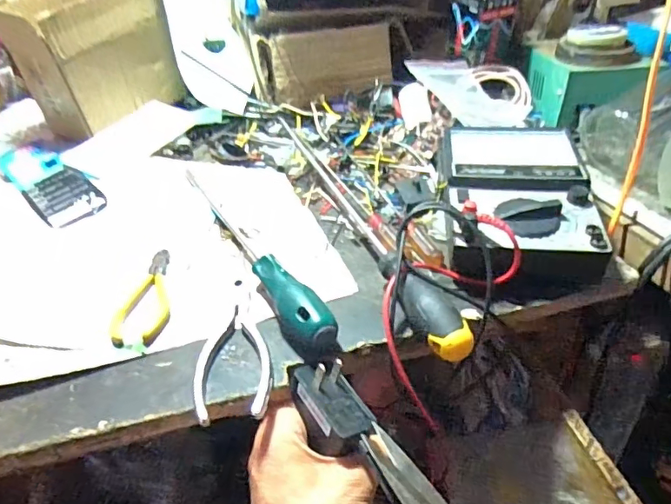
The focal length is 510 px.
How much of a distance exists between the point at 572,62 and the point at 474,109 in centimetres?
10.2

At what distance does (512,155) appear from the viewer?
431mm

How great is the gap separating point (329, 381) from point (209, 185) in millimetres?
266

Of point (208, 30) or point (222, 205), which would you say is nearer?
point (222, 205)

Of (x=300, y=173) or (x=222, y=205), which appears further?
(x=300, y=173)

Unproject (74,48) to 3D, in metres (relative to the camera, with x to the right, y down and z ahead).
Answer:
(-0.264, -0.206, 0.510)

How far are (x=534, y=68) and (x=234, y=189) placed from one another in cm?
36.9

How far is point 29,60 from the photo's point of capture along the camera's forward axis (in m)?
0.526

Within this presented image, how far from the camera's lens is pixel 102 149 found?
0.556 meters

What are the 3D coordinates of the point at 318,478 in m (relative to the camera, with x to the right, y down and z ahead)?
(-0.010, 0.128, 0.287)

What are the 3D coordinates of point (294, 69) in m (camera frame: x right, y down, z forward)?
(-0.047, -0.206, 0.571)

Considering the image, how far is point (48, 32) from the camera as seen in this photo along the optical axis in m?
0.482

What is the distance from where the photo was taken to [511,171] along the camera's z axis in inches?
16.06

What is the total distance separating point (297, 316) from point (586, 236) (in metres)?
0.208

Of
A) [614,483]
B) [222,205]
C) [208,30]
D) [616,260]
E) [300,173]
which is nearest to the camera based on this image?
[614,483]

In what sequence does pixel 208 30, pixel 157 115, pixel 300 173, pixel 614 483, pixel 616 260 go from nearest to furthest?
pixel 614 483 < pixel 616 260 < pixel 300 173 < pixel 157 115 < pixel 208 30

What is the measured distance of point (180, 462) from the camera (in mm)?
394

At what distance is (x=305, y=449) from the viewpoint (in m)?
0.295

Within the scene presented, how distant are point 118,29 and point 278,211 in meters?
0.284

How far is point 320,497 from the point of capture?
0.277 metres

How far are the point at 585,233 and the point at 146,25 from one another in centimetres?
50.4

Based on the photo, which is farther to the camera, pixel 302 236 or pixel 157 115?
pixel 157 115

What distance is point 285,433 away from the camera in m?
0.301
